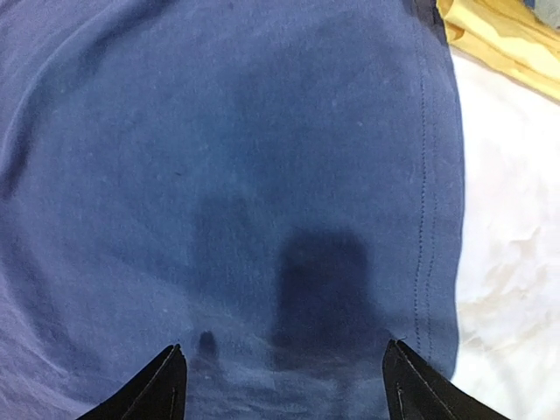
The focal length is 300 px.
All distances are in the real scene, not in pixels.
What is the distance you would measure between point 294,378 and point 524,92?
0.673 feet

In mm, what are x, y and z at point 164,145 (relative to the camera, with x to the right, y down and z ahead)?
(-53, -29, 126)

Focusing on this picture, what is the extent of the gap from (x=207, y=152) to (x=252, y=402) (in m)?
0.117

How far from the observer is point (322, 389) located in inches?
4.74

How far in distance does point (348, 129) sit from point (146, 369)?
0.396ft

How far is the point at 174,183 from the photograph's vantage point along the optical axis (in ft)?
0.412

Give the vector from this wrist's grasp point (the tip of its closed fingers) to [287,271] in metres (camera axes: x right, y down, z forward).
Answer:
(0.001, -0.027, 0.030)

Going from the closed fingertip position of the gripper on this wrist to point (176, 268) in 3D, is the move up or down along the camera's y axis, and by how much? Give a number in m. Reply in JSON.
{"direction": "up", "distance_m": 0.027}

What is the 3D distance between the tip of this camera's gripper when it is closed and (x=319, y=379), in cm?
4.0

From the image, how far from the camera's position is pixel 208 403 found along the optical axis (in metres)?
0.120

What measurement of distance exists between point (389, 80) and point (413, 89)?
0.013 metres

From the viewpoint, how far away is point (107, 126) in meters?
0.127

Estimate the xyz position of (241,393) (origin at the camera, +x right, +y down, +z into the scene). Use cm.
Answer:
(-1.8, 8.6, 12.1)

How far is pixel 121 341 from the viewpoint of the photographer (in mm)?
121

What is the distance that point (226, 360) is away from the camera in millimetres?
121

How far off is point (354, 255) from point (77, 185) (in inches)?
5.41

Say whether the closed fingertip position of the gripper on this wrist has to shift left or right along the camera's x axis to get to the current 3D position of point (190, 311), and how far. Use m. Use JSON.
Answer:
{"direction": "left", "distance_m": 0.041}

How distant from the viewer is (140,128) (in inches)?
4.99

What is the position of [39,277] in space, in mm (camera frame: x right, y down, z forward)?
(-130, 37, 121)

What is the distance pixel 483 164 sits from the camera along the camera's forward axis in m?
0.127

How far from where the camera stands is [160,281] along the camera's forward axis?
12.3 cm

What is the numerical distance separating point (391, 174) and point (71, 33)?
0.201 metres
